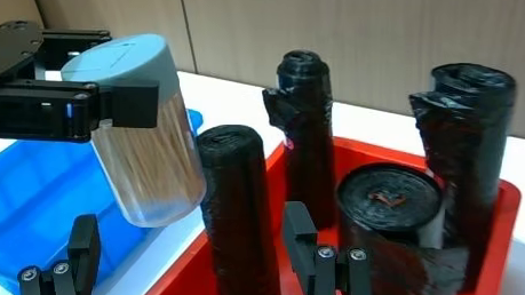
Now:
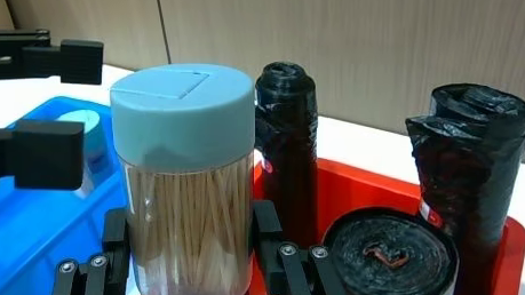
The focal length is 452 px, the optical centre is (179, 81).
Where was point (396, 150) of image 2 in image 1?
[406, 129]
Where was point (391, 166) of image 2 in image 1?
[401, 142]
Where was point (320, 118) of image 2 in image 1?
[337, 103]
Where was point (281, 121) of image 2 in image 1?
[300, 102]
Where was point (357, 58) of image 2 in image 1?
[370, 47]
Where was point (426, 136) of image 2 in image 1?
[426, 109]
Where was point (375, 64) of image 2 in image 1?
[387, 52]
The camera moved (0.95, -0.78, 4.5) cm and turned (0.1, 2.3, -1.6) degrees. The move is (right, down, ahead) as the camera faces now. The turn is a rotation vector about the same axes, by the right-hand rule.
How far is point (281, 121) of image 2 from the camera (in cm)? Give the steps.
In image 1: (300, 102)
Lens distortion: small
Corrected for the turn = (300, 102) rotated by (-0.1, -2.3, 1.6) degrees = (280, 106)
Parallax in y = 106 - 121 = -15 px
Pixels from centre = 106 - 81 = 25 px
Depth = (focal length * move down - pixels from centre * move ahead) / parallax = (452 * (-0.78) - 25 * 4.5) / (-15) = (-352.56 - 112.5) / (-15) = -465.06 / (-15) = 31.0 cm
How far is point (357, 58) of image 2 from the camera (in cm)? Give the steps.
In image 1: (370, 47)
Lens distortion: small
Corrected for the turn = (370, 47) rotated by (-0.1, -2.3, 1.6) degrees = (350, 53)
Parallax in x = 350 - 357 = -7 px, too small to triangulate
Depth by eye: about 48.1 cm
